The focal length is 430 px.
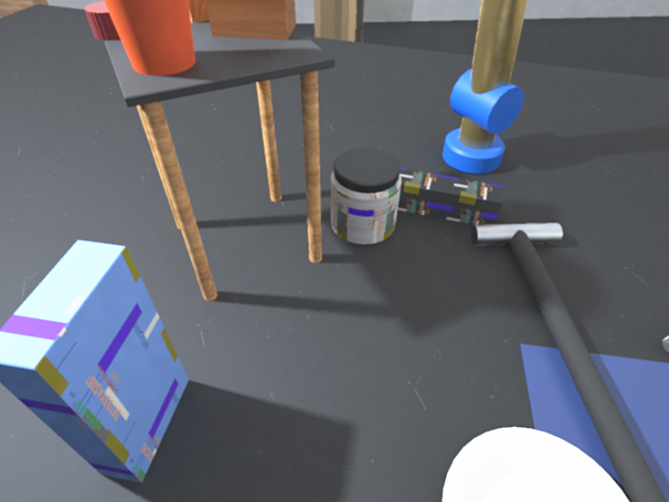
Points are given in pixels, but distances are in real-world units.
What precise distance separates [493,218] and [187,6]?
43.6 centimetres

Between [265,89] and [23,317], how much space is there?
0.359 metres

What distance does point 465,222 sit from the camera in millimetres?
597

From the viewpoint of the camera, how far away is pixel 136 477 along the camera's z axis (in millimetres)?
353

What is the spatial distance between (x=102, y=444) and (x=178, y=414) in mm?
101

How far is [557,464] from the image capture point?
1.189ft

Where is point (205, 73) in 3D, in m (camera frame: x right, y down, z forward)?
(-0.102, -0.140, 0.341)

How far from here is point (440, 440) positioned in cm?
38.8

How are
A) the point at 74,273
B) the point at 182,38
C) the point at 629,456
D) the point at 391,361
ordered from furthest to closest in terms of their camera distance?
the point at 391,361 > the point at 629,456 > the point at 182,38 > the point at 74,273

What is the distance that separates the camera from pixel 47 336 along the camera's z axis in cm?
24.6

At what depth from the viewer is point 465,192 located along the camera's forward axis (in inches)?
22.60

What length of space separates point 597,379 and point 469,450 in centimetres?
14.7

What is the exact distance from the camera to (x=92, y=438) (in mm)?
299

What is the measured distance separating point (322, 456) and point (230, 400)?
10.2cm

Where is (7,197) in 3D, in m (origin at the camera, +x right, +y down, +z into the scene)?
(-0.476, -0.079, 0.634)

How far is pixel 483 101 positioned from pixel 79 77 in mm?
836

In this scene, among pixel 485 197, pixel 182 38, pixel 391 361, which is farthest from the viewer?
pixel 485 197

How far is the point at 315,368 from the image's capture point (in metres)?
0.439

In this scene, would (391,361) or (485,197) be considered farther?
(485,197)

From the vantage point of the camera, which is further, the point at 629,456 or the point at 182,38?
the point at 629,456

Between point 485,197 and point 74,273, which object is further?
point 485,197

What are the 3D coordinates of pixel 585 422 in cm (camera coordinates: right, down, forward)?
(23.4, 16.0, 39.9)

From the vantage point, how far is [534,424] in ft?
1.305
